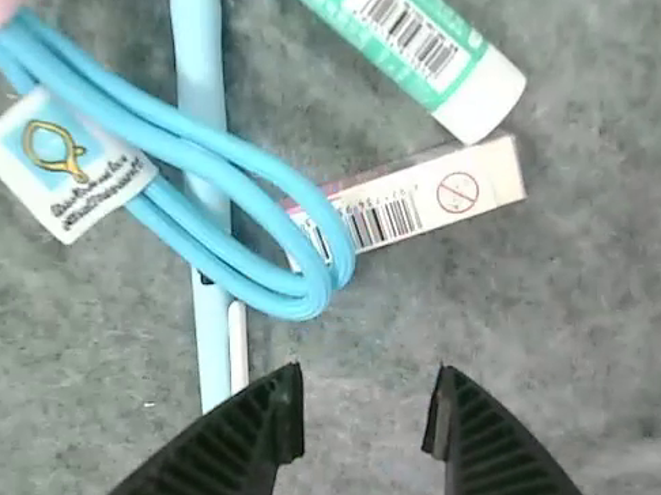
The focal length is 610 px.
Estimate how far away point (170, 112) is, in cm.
13.4
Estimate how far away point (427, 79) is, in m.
0.133
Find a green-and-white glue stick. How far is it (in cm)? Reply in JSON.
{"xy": [392, 25], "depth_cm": 12.9}
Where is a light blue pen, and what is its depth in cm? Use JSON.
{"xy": [197, 19], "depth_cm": 13.6}
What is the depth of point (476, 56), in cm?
13.2
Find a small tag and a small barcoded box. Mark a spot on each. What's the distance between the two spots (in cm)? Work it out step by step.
Small tag: at (63, 166), depth ≈ 13.6 cm
Small barcoded box: at (419, 201), depth ≈ 14.5 cm
Offset in the image plane ≈ 8.0 cm
Depth offset = 14.5 - 13.6 = 0.9 cm
Total distance = √(offset in the image plane² + depth offset²) = √(8.0² + 0.9²) = 8.1 cm
